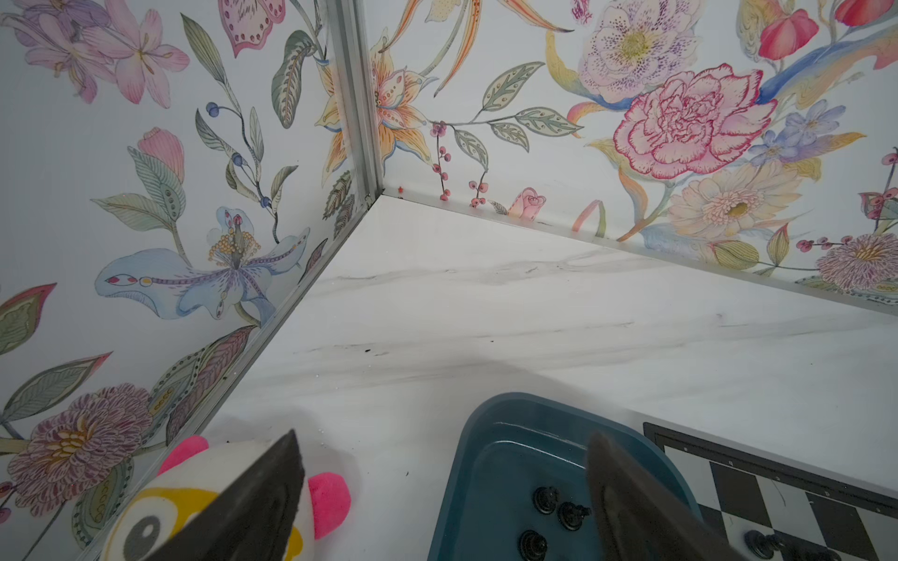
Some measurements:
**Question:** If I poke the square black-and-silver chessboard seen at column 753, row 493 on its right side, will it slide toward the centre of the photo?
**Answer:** Yes.

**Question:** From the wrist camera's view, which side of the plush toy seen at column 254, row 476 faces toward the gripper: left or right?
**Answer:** Right.

